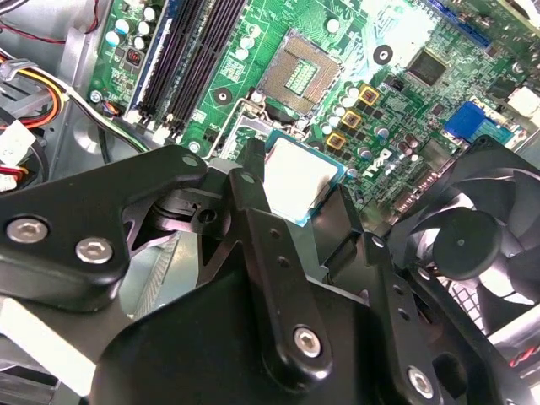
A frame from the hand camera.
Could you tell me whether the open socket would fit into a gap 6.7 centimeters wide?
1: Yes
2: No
1
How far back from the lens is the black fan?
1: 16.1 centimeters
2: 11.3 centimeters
1
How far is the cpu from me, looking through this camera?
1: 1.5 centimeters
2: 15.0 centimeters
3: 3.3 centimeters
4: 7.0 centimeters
2
